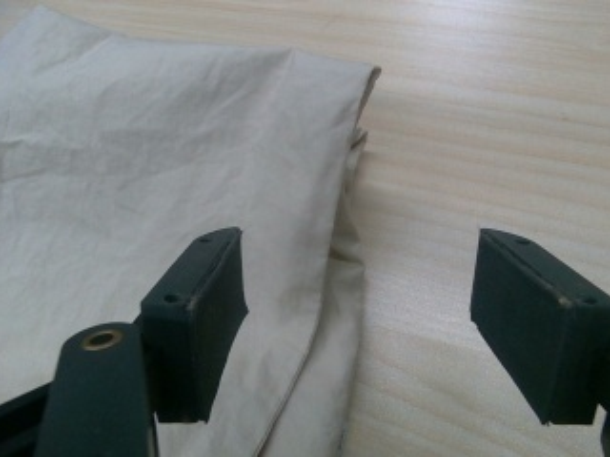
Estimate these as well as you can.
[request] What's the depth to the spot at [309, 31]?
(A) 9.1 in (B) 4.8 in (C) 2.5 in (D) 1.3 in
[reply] (A)
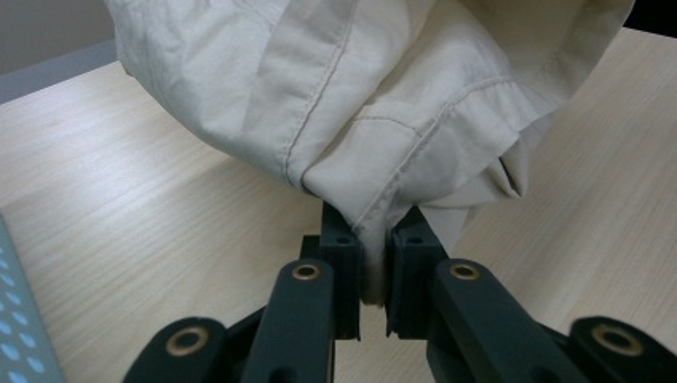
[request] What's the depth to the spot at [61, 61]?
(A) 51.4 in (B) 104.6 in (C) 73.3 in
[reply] (A)
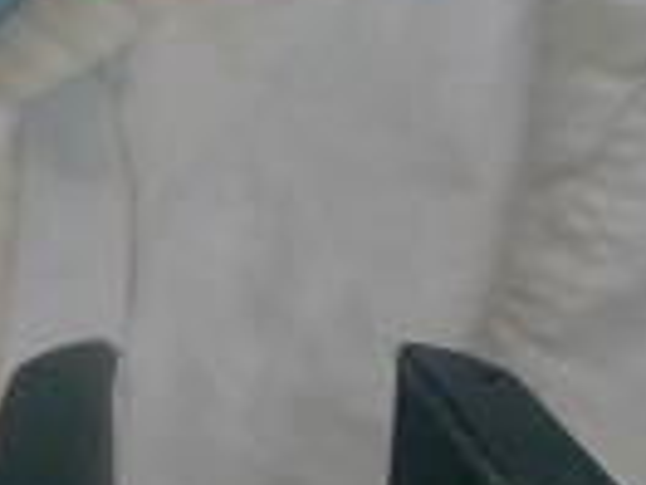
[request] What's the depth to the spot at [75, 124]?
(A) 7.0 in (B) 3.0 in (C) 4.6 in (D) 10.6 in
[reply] (A)
